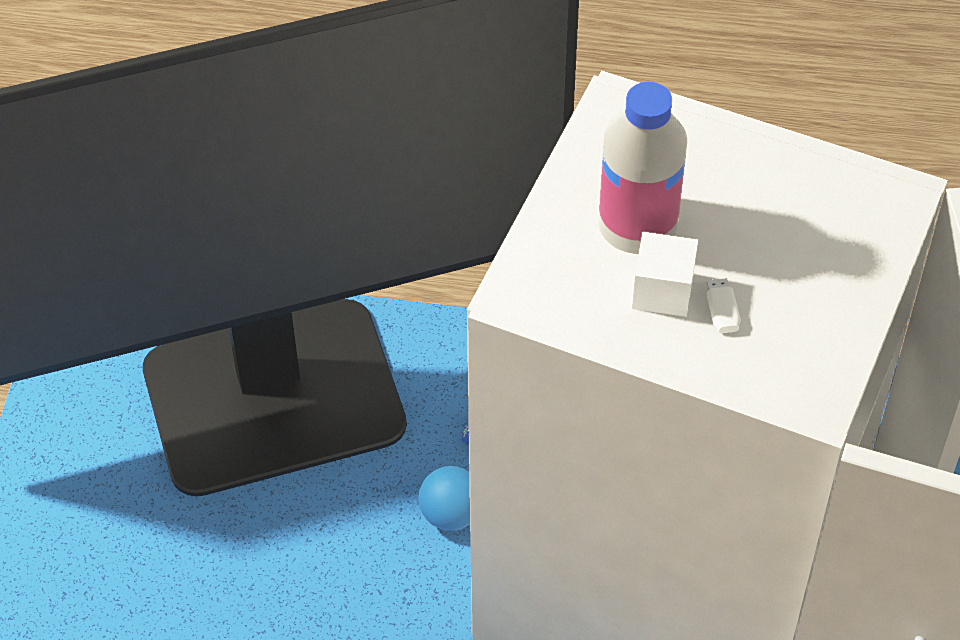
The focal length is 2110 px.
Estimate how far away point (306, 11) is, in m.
3.13
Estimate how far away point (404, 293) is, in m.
2.83
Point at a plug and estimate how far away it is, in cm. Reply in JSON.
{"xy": [723, 306], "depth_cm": 141.3}
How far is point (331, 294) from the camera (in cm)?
184.6
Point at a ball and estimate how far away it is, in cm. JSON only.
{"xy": [446, 498], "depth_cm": 182.7}
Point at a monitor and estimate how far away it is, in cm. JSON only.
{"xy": [271, 214], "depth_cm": 173.4}
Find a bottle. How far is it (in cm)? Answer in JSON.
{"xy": [642, 169], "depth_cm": 137.9}
